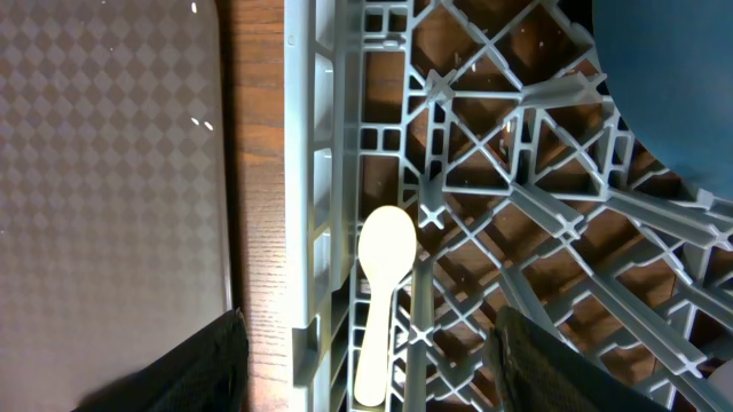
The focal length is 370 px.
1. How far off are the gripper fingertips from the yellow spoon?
11.7 cm
